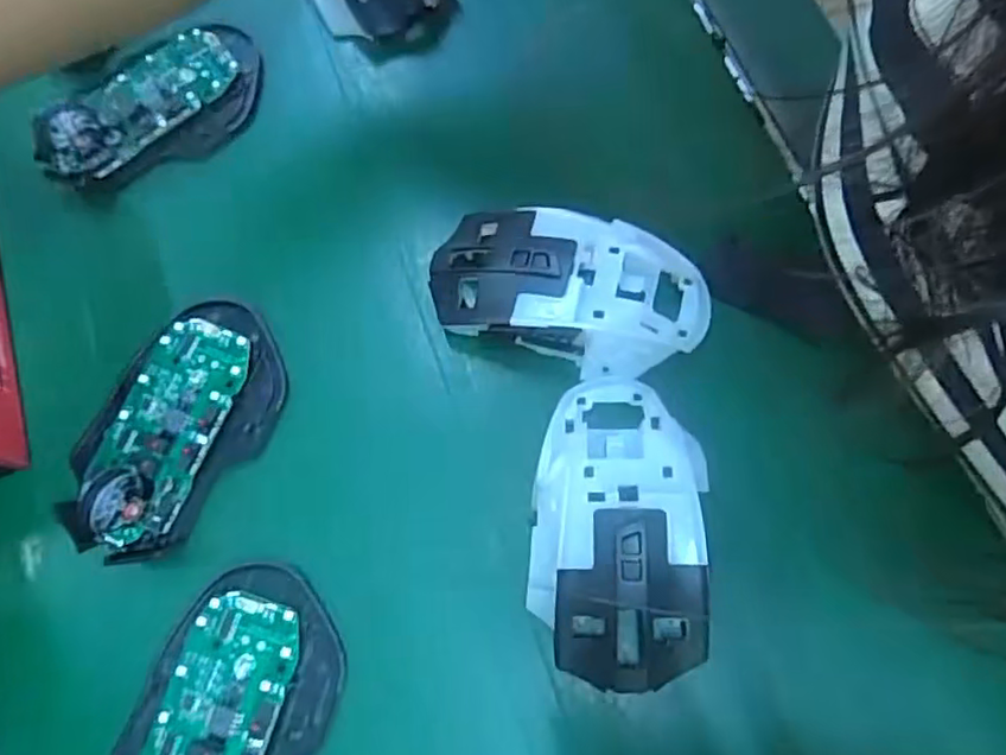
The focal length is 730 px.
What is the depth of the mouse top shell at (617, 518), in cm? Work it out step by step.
Edges: (619, 380), (617, 692)
Actual span ≈ 11.7 cm
Apparent span = √((619 − 617)² + (692 − 380)²) = 312 px
Distance = focal length × actual span / apparent span = 730 × 11.7 / 312 = 27.4 cm
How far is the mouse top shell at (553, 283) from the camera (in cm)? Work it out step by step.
Edges: (440, 245), (704, 337)
Actual span ≈ 11.7 cm
Apparent span = √((704 − 440)² + (337 − 245)²) = 280 px
Distance = focal length × actual span / apparent span = 730 × 11.7 / 280 = 30.5 cm
